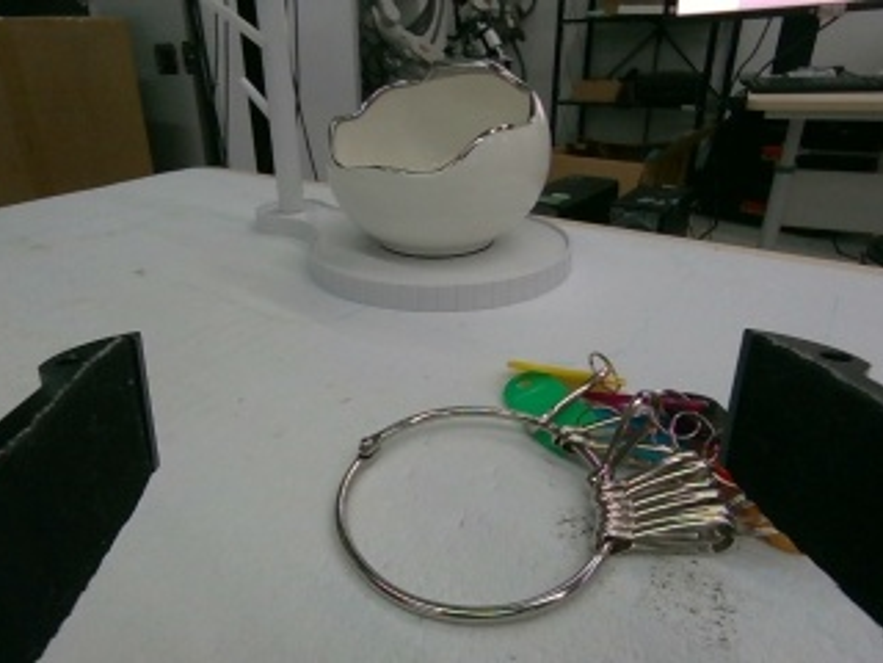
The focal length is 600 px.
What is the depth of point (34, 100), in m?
1.95
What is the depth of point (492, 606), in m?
0.15
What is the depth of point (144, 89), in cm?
258.6
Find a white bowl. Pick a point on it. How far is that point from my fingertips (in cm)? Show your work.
Where the fingertips would meet: at (419, 365), depth: about 11.2 cm
White bowl: at (448, 172), depth: about 30.9 cm
Ahead = object depth - fingertip depth = 30.9 - 11.2 = 19.7 cm
Right of the fingertips: about 3.1 cm
Down from the fingertips: about -8.8 cm
Straight-line distance = sqrt(ahead^2 + right^2 + down^2) = sqrt(19.7^2 + 3.1^2 + (-8.8)^2) = 21.8 cm
